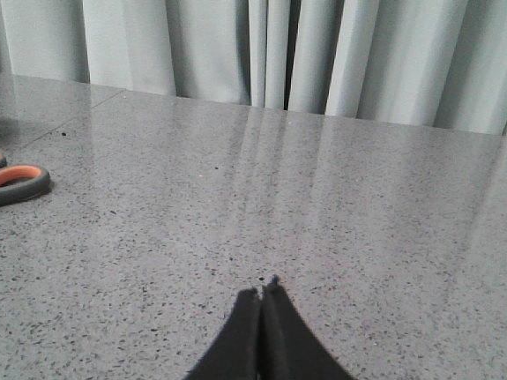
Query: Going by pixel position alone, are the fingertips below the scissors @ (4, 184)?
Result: yes
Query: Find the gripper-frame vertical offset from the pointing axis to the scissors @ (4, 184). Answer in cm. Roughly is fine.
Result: down 3cm
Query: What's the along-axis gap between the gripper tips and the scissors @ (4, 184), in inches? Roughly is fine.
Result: 9in
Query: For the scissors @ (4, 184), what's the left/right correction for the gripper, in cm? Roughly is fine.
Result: left 20cm
